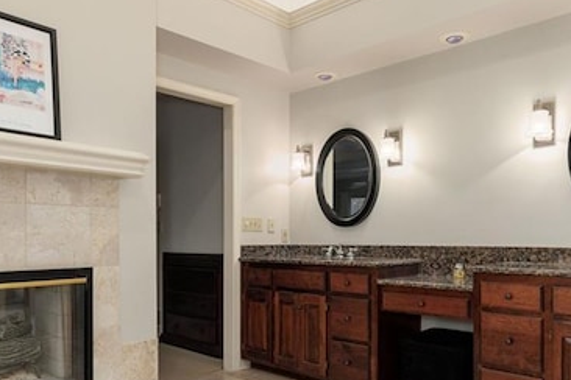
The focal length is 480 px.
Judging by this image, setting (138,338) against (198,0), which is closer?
(138,338)

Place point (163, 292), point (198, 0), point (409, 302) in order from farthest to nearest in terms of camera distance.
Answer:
point (163, 292) > point (198, 0) > point (409, 302)

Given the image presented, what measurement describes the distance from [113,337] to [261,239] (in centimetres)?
180

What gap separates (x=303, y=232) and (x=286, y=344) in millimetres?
1145

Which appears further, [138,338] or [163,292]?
[163,292]

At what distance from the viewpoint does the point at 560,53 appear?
3056 millimetres

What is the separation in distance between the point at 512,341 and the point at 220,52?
9.30 ft

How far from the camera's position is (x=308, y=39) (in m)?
4.04

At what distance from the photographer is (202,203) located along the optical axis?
4.88 m

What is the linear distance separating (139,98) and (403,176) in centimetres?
205

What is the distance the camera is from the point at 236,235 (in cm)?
418

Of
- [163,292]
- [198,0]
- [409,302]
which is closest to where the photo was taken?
[409,302]

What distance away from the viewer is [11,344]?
2.47 metres

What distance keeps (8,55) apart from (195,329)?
3.06 m

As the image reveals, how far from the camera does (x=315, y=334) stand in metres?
3.52

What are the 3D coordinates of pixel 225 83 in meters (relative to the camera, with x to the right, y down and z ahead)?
(-0.50, -0.89, 4.22)

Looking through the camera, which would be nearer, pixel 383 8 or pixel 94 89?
pixel 94 89

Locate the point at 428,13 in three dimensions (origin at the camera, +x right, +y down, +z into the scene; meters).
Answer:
(0.95, -1.16, 3.25)

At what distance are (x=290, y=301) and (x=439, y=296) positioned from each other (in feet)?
4.08

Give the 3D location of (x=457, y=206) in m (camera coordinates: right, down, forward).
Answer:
(1.27, 0.13, 3.47)

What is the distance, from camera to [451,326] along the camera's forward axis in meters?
3.42

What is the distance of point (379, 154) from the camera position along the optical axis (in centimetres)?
401

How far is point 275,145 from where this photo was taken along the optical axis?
4594 millimetres
